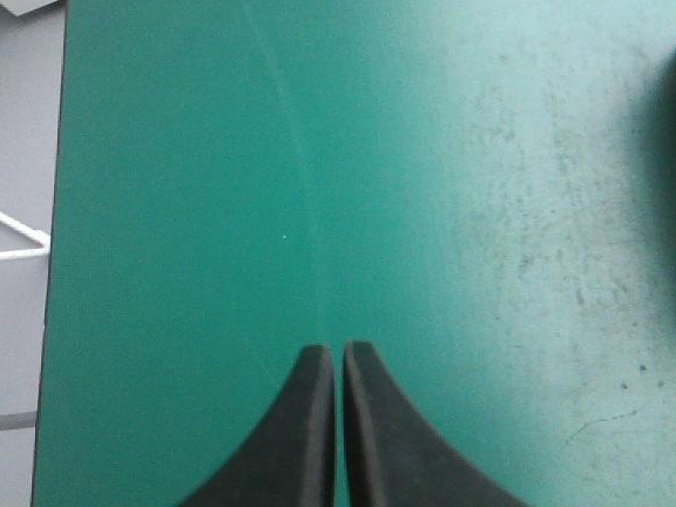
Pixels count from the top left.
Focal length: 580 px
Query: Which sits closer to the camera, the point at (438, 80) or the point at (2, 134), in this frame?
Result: The point at (438, 80).
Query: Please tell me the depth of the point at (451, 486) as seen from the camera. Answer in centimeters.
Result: 7 cm.
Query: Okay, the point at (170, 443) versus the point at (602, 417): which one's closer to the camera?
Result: The point at (602, 417).
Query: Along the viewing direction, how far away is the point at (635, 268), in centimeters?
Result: 31 cm.
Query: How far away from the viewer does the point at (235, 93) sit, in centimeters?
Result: 41 cm.
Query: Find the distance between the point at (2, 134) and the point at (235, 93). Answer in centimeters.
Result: 87 cm.
